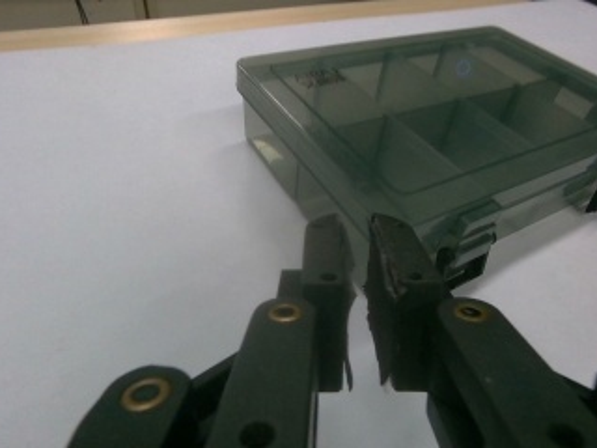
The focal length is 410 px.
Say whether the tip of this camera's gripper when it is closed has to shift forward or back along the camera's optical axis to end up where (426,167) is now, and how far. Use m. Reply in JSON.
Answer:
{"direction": "forward", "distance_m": 0.047}

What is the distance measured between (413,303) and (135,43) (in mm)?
319

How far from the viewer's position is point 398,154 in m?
0.166

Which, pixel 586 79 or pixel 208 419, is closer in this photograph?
pixel 208 419

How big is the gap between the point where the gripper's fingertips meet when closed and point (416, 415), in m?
0.066

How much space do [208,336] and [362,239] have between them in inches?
2.63

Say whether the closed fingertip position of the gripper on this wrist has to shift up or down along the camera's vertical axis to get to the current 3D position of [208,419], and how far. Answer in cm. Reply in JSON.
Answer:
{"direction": "down", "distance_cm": 2.4}

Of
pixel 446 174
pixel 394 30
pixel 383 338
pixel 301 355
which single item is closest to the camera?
pixel 301 355

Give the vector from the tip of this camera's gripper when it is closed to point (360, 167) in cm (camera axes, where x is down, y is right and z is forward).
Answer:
(-2.9, 1.0, 4.2)

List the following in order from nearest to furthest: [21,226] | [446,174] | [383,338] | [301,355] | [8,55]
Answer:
[301,355] < [383,338] < [446,174] < [21,226] < [8,55]

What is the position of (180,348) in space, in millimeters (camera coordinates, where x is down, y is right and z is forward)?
(44, -42, 146)

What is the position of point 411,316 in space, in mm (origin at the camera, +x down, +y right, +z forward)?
(17, 21, 75)

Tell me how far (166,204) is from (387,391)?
129mm

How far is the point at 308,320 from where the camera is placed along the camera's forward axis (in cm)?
6.9

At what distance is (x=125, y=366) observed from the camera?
14.0 cm

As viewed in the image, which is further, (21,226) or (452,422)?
(21,226)

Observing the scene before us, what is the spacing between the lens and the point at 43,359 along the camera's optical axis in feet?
0.460

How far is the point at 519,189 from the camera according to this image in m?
0.157

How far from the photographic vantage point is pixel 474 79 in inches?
9.60

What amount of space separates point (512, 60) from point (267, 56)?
16.0cm

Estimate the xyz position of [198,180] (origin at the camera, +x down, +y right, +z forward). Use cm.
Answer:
(-2.3, -5.1, 21.1)

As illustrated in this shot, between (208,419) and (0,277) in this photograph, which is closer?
(208,419)

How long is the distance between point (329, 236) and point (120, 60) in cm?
26.9

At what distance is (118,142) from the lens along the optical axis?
227mm

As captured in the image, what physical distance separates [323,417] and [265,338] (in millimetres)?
82

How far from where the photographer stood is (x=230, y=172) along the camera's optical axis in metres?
0.217

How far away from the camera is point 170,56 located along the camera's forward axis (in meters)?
0.304
